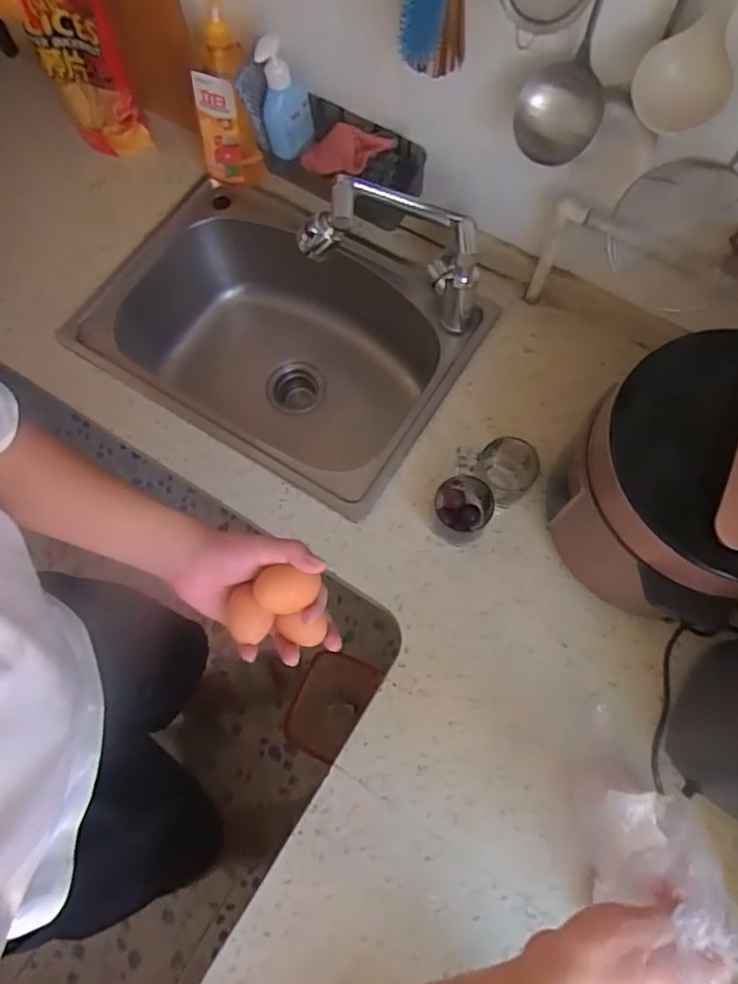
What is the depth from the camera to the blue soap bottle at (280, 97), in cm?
78.3
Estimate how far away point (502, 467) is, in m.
0.754
